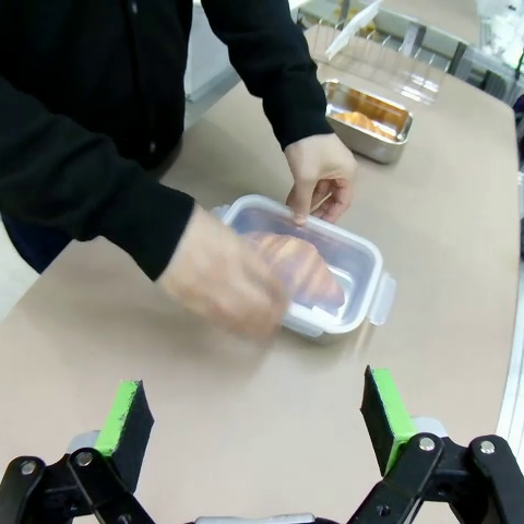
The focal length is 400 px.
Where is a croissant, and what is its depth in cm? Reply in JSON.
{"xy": [296, 261], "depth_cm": 45.2}
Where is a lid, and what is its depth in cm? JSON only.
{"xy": [328, 266], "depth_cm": 46.8}
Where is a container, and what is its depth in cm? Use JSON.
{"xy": [391, 117], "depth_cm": 66.1}
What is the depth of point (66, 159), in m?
0.30
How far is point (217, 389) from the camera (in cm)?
40.7
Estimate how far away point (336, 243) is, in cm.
46.9
